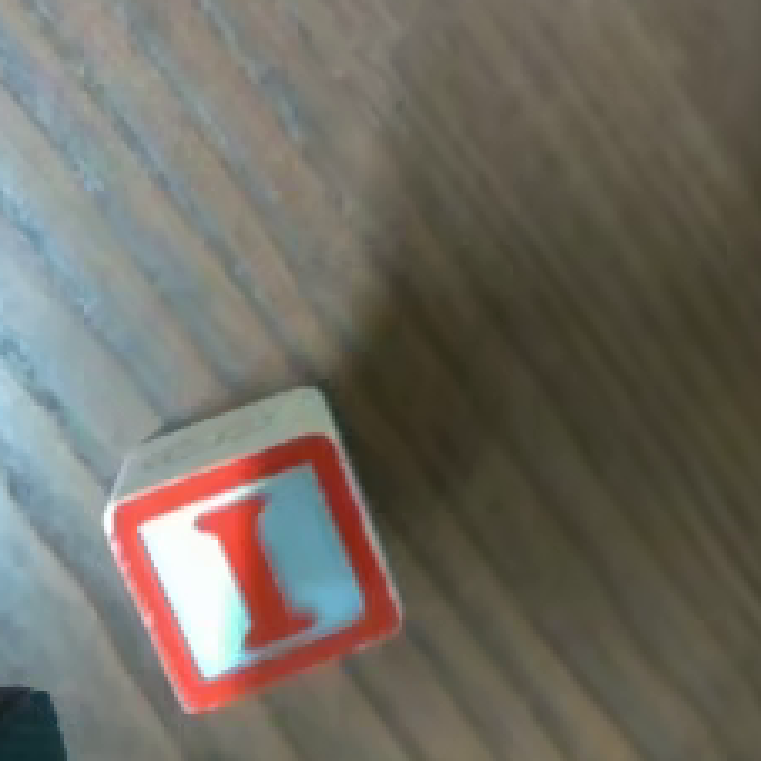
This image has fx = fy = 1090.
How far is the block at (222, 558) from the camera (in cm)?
13.2
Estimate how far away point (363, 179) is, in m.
0.161
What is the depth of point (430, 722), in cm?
17.9
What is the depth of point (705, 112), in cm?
17.2
